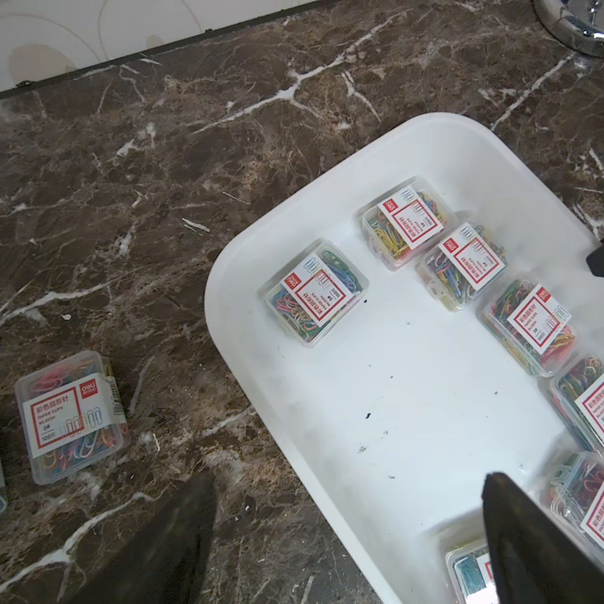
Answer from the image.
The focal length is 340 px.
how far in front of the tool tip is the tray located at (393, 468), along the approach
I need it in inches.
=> 4.3
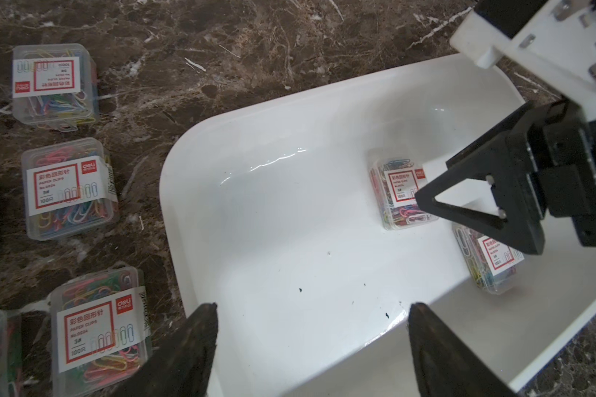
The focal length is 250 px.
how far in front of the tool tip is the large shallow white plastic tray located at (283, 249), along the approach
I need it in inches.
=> 4.5
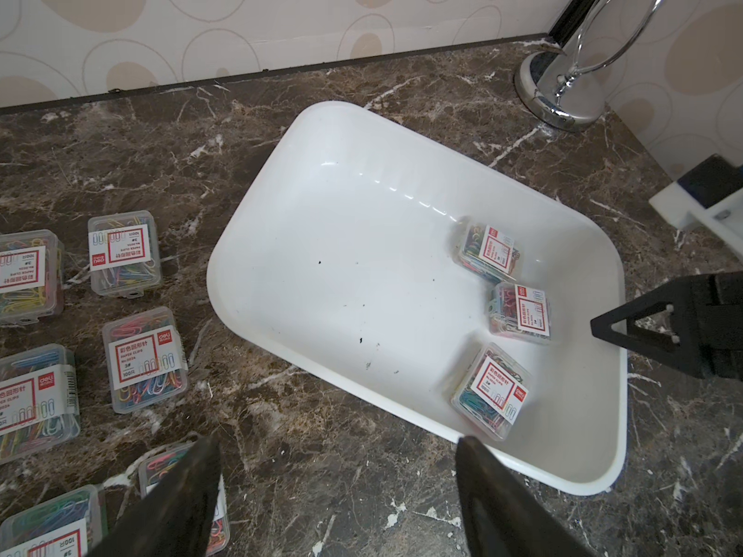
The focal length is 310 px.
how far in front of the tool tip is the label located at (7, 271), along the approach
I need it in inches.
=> 6.5
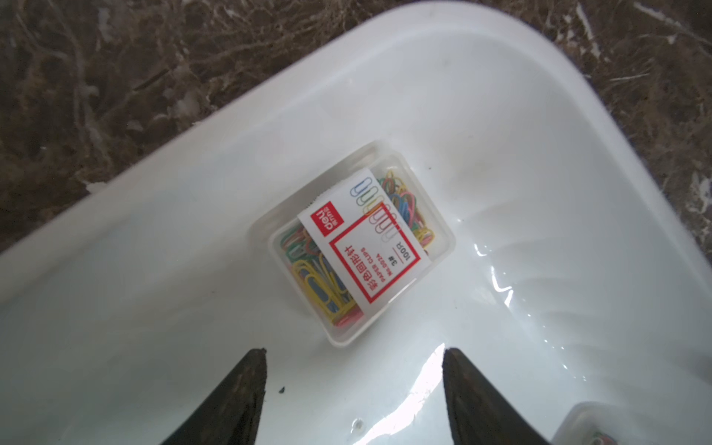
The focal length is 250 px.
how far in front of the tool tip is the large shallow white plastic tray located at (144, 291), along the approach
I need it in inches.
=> 0.7
